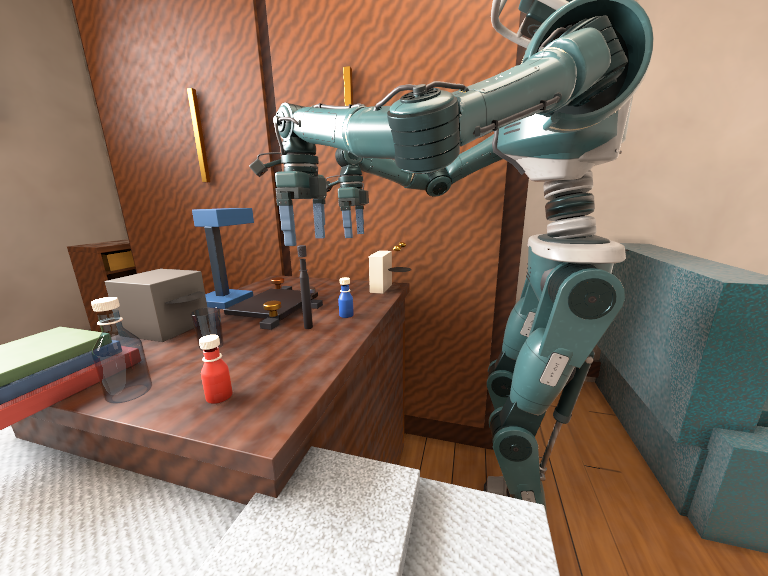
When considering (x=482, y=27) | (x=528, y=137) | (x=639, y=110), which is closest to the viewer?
(x=528, y=137)

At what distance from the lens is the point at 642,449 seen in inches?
52.34

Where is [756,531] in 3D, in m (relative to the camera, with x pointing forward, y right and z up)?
(0.955, 1.140, -0.745)

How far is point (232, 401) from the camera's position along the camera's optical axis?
0.511 metres

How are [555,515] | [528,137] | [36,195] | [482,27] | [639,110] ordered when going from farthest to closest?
[36,195] > [639,110] > [555,515] > [482,27] > [528,137]

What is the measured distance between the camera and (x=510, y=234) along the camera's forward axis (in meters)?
1.118

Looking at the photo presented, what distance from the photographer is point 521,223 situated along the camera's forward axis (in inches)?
43.27

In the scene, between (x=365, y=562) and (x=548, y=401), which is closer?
(x=365, y=562)

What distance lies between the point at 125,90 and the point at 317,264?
3.747 ft

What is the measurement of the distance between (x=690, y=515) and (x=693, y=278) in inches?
31.79

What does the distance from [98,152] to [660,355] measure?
361.2 centimetres

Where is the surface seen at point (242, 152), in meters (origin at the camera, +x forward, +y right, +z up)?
(1.295, -0.587, 0.562)

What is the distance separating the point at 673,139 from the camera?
146.3 cm

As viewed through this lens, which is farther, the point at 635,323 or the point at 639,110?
the point at 639,110

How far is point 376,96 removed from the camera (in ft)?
3.601

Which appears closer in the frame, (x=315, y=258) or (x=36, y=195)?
(x=315, y=258)

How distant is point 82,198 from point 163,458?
2727 mm

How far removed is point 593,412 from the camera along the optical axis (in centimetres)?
160.3

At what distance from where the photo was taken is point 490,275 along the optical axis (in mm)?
1155

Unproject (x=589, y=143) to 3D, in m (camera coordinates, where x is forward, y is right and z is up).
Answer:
(0.602, 0.396, 0.279)

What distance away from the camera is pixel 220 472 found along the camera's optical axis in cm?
45.5

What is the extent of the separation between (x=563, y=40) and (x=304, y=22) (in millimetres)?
1041

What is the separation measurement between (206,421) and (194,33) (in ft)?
4.869
